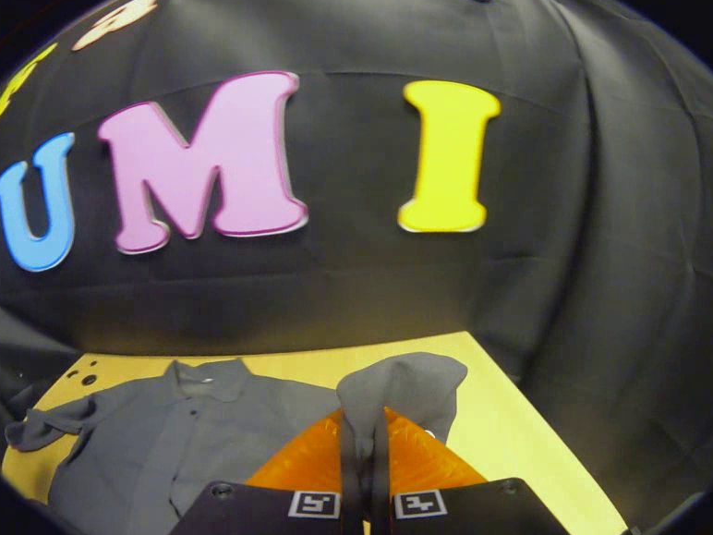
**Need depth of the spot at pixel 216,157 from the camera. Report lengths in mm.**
383 mm

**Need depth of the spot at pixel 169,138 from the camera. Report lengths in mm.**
352 mm

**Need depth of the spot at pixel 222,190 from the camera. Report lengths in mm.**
410 mm

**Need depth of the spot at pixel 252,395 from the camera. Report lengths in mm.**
460 mm

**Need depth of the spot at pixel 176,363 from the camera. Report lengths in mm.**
551 mm

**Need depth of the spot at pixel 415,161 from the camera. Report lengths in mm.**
422 mm

